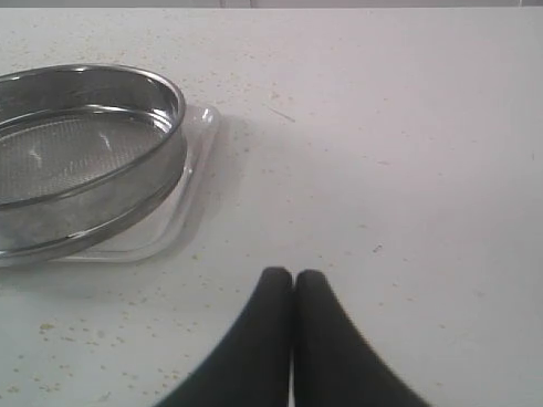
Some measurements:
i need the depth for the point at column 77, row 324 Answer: 12.9 inches
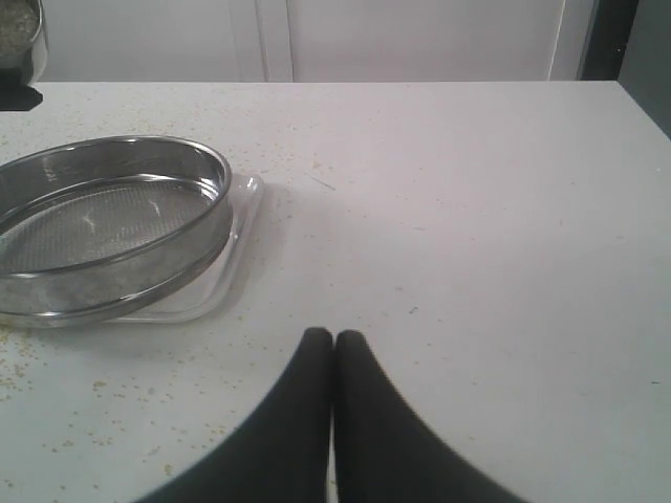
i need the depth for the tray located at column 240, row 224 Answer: 17.1 inches
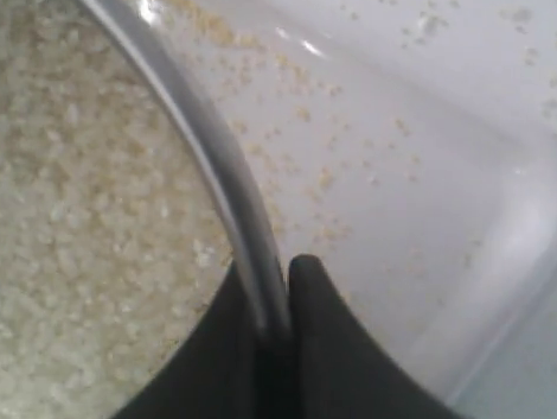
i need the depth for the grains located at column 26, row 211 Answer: 4.7 inches
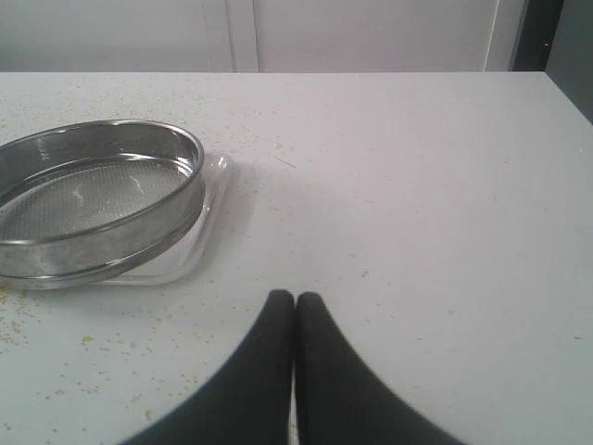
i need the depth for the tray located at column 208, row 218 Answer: 16.3 inches
